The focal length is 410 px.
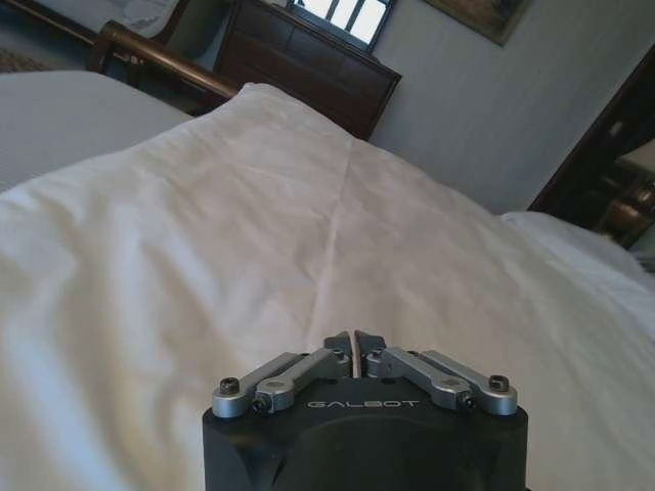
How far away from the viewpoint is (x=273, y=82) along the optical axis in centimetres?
271.3

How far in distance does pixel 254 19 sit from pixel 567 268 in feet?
7.782

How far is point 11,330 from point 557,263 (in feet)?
4.029

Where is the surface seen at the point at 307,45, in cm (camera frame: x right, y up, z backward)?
(-14.3, 133.0, -259.7)

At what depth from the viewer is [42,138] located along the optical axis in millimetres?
761

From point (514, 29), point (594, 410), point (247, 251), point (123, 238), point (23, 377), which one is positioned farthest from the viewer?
point (514, 29)

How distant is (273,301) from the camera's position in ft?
1.164

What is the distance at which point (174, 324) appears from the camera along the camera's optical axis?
28.7 cm

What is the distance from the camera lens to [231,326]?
31.4 centimetres

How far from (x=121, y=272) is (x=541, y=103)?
3.540m

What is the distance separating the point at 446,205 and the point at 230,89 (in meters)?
0.834

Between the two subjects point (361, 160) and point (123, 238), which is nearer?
point (123, 238)

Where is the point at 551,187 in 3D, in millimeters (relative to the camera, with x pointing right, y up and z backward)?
(1820, 523, -3304)

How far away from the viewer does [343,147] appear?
1.019m

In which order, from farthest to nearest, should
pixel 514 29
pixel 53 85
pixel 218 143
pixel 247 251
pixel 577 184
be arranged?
pixel 577 184
pixel 514 29
pixel 53 85
pixel 218 143
pixel 247 251

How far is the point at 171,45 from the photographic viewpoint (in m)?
2.451

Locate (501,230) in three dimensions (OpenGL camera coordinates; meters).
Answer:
(0.499, 0.060, -1.168)

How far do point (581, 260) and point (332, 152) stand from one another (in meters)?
0.796

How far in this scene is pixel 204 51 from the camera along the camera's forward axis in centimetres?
292.2

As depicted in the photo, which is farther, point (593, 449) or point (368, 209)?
point (368, 209)

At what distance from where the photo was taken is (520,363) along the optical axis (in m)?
0.490

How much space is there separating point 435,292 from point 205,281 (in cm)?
32.3

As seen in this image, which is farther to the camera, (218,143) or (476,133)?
(476,133)
